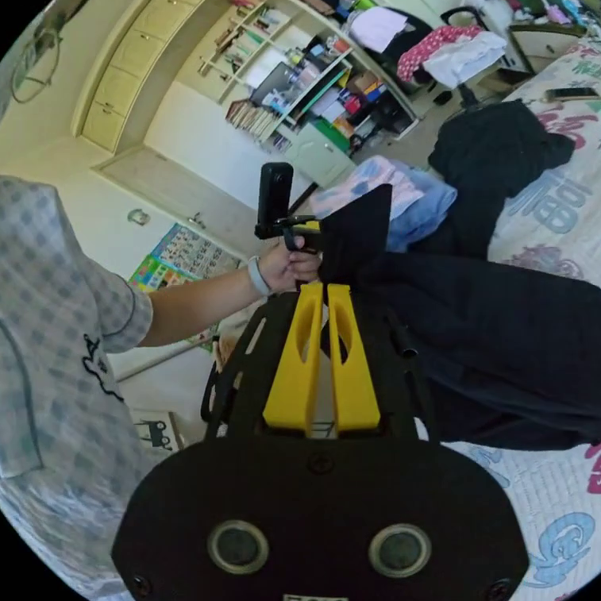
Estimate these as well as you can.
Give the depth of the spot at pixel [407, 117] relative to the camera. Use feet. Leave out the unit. 4.2
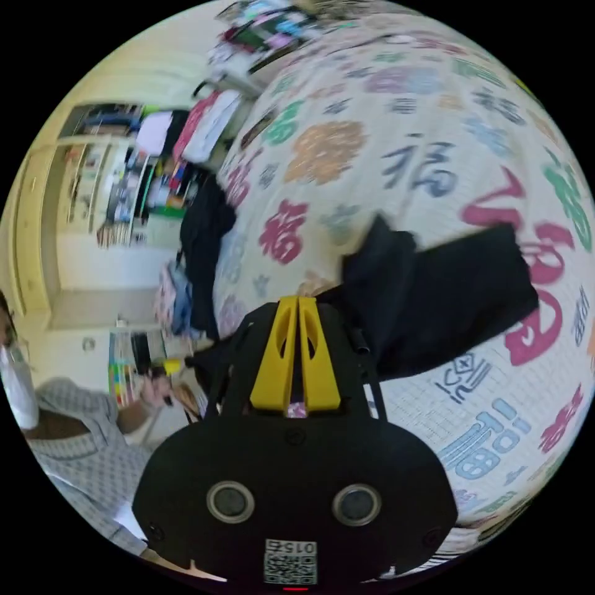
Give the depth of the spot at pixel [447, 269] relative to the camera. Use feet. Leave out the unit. 0.5
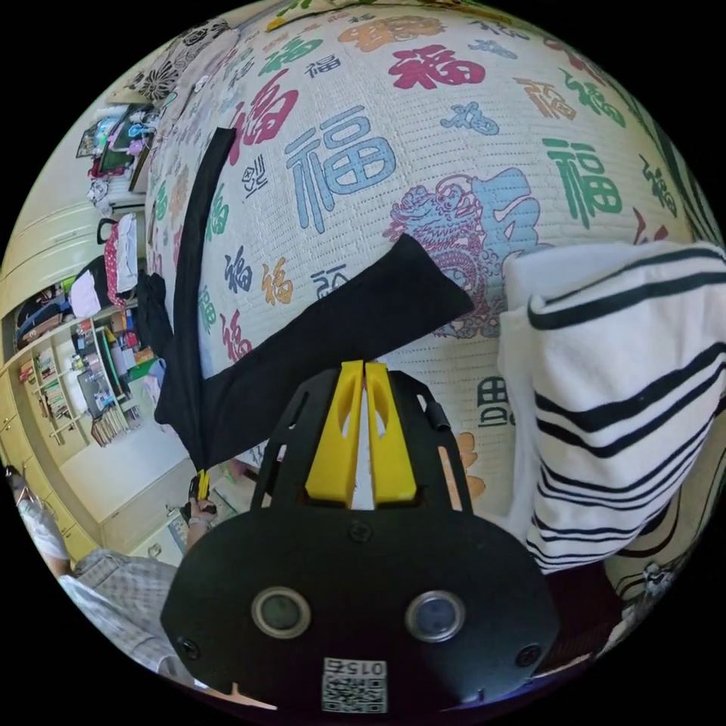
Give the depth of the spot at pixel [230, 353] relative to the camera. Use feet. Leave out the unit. 1.2
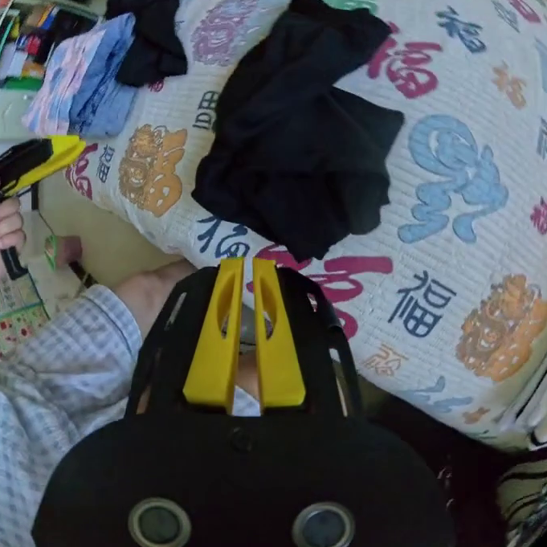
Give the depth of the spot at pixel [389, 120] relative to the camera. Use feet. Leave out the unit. 0.7
